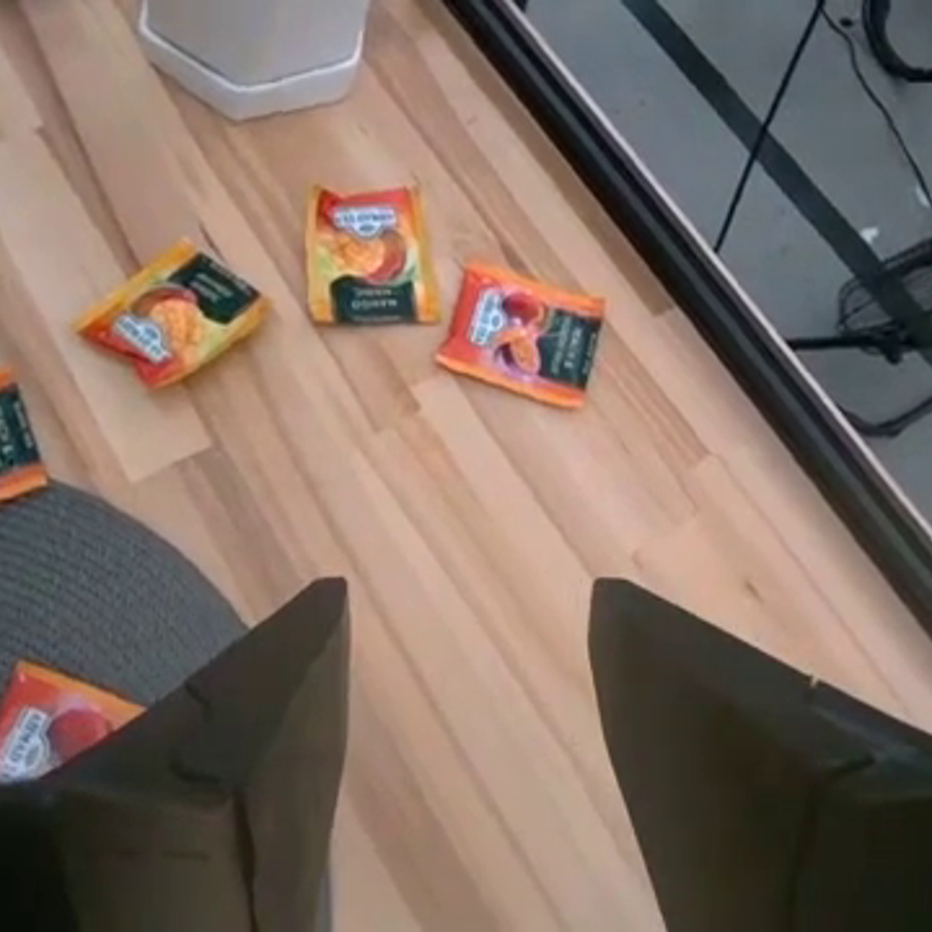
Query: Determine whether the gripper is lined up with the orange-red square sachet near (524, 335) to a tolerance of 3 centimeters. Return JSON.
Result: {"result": false}
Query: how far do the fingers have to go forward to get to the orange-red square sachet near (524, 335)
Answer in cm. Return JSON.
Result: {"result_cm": 32.8}
